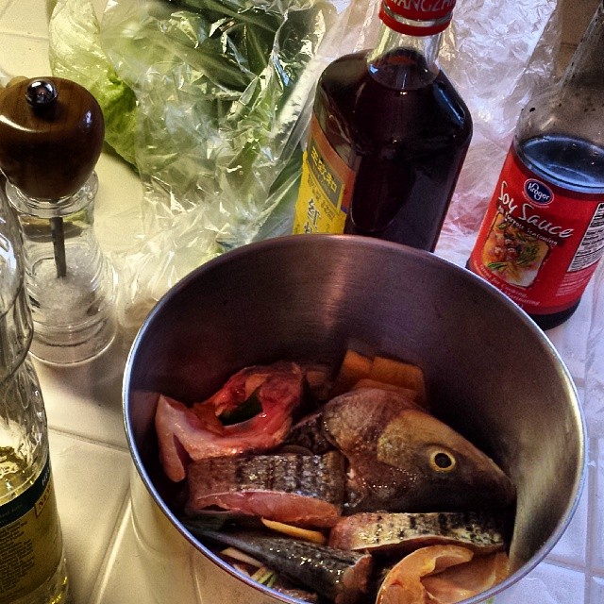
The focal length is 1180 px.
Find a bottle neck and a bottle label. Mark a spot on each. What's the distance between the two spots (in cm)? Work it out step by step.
Bottle neck: at (404, 59), depth ≈ 67.3 cm
Bottle label: at (323, 187), depth ≈ 71.6 cm
Offset across the image ≈ 8.3 cm
Depth offset = 71.6 - 67.3 = 4.3 cm
Straight-line distance = √(offset across the image² + depth offset²) = √(8.3² + 4.3²) = 9.3 cm
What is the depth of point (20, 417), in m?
0.628
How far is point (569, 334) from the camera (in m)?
0.822
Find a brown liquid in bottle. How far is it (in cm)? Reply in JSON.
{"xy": [395, 142], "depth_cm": 66.4}
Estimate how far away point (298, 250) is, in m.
0.689
